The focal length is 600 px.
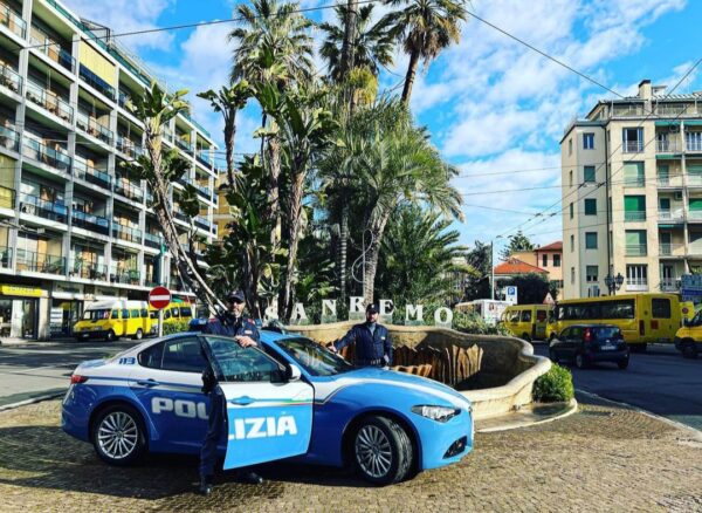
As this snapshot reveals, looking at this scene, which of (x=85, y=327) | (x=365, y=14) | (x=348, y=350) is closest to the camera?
(x=348, y=350)

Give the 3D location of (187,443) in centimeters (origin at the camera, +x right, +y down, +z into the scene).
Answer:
(-160, 183, 589)

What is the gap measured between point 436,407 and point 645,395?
905cm

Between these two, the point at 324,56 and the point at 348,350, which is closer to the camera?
the point at 348,350

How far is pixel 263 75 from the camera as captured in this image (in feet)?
44.9

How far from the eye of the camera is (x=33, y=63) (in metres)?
36.7

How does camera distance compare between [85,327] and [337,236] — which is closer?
[337,236]

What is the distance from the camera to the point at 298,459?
565 centimetres

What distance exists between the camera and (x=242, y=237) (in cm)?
1227

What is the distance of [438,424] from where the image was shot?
5.45 metres

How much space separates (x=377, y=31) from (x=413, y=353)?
15.9 m

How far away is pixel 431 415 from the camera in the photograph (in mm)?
5473

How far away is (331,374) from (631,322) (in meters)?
27.3

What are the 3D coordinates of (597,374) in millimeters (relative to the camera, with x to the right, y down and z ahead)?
(7219, 3446, 17641)

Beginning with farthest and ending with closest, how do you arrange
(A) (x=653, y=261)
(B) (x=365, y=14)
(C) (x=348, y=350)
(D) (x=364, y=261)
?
1. (A) (x=653, y=261)
2. (B) (x=365, y=14)
3. (D) (x=364, y=261)
4. (C) (x=348, y=350)

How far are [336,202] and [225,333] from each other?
13178mm

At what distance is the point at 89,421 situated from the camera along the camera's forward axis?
6.32m

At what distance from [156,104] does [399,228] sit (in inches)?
499

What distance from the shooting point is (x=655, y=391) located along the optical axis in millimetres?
13180

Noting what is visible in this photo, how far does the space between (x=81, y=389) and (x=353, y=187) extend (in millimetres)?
12603

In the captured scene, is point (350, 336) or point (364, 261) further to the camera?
point (364, 261)

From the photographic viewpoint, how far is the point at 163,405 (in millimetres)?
6031

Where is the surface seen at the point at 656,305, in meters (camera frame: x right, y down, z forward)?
(14.97, 2.38, 29.45)
